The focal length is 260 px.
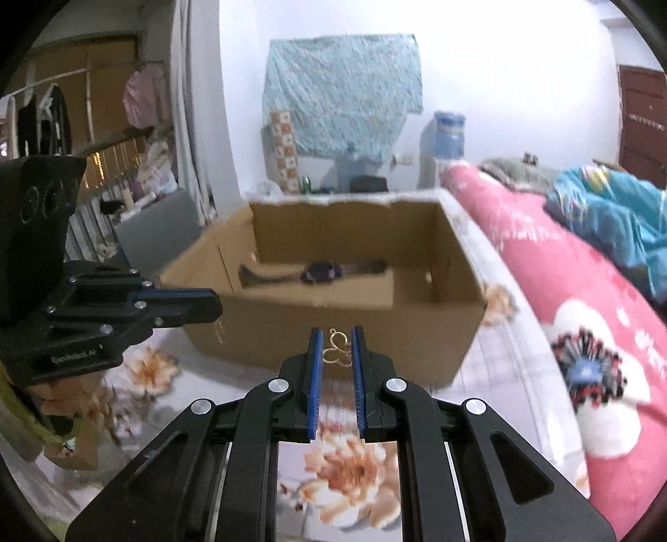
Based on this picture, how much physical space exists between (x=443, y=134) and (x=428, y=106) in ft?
1.010

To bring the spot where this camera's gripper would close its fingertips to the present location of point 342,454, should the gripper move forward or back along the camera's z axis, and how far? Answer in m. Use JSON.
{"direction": "forward", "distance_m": 0.056}

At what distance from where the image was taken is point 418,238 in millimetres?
371

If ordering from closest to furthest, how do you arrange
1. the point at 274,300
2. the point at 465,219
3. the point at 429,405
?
the point at 429,405 < the point at 274,300 < the point at 465,219

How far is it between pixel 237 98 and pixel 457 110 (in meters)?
1.717

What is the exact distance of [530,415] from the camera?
0.167m

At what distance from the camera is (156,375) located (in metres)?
0.248

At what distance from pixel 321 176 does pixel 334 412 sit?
84.82 inches

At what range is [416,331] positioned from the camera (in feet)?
0.598

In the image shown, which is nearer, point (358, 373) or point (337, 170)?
point (358, 373)

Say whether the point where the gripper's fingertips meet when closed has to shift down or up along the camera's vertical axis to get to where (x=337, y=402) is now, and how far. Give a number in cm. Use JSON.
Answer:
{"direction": "down", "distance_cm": 8.8}

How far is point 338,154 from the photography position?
199.4 cm

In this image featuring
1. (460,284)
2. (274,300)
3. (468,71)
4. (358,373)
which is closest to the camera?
(358,373)

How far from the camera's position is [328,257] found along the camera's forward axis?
0.417m

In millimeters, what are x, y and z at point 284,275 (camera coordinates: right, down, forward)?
(-90, 1, 397)

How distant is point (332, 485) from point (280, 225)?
0.359 m

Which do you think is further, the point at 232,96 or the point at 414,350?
the point at 232,96

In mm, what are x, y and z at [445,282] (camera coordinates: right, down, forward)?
(123, 9, 291)

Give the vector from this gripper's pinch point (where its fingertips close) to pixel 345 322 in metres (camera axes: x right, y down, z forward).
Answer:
(0.002, -0.002, 0.058)

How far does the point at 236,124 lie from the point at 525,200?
186.5cm

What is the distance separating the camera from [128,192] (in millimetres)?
1172

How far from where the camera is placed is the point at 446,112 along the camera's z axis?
4.980ft

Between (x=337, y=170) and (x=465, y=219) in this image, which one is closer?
(x=465, y=219)

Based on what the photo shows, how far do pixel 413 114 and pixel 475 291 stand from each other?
6.784ft

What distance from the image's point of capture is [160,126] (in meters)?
1.482

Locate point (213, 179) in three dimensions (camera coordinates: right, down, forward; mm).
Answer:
(-994, -738, 1716)

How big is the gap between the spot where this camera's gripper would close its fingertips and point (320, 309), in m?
0.057
